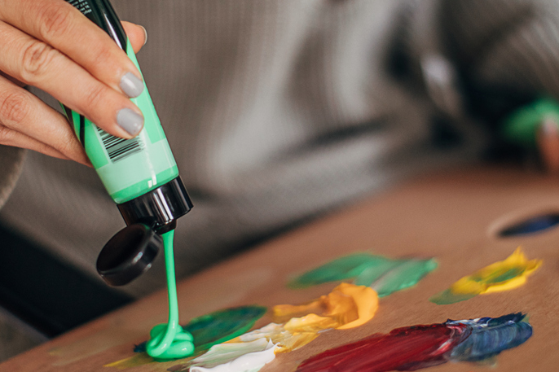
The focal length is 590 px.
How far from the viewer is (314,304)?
0.40 m

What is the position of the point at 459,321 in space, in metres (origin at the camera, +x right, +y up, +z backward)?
(0.10, -0.08, -0.34)

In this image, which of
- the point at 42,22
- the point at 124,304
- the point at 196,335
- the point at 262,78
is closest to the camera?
the point at 42,22

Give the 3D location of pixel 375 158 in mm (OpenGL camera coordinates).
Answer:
(124, 37, -767)

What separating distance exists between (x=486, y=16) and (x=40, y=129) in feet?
2.13

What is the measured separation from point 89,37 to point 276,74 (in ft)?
1.24

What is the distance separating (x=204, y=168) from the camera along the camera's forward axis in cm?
64

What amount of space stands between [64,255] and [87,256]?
2 centimetres

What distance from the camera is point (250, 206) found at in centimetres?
69

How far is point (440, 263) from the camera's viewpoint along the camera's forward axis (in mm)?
441

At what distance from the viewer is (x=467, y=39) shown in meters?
0.82

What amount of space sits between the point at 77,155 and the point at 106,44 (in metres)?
0.07

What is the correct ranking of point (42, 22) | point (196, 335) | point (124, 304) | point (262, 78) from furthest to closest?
point (262, 78) > point (124, 304) > point (196, 335) > point (42, 22)

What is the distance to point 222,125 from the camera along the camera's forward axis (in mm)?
633

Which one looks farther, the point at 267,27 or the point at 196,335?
the point at 267,27

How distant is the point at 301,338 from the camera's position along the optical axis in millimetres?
356

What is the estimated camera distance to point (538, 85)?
0.72 meters

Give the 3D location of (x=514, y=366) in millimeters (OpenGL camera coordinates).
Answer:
(109, -84, -282)

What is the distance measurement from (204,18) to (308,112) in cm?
20

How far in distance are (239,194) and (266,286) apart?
0.22 meters

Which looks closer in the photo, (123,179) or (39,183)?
(123,179)

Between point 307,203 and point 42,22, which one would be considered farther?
point 307,203

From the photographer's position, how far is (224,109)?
2.05 feet
